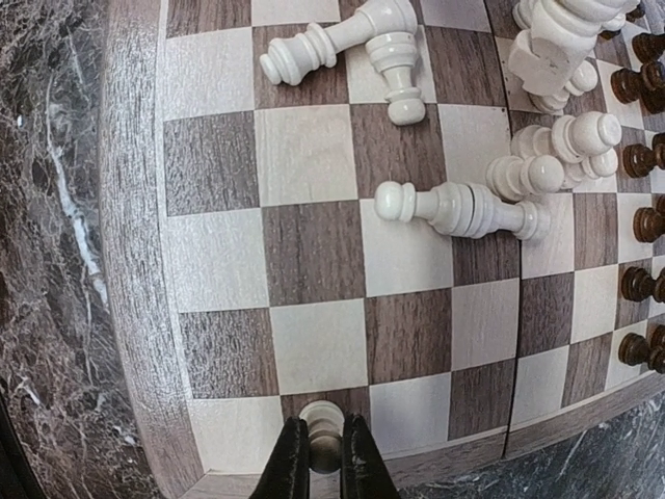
The distance from the camera to the point at (211, 108) is 10 cm.
The z-distance from the camera to the point at (339, 382) is 11 cm.
Of the point at (350, 162) and the point at (278, 468), the more distant from the viewpoint is the point at (350, 162).
Judging by eye, the point at (541, 142) is 10 cm from the camera.
From the lens, the point at (247, 51) is about 10 cm away.
From the lens, the point at (260, 265) is about 11 cm away.
The actual distance between the point at (260, 265) and the point at (350, 162) is close to 4 cm.
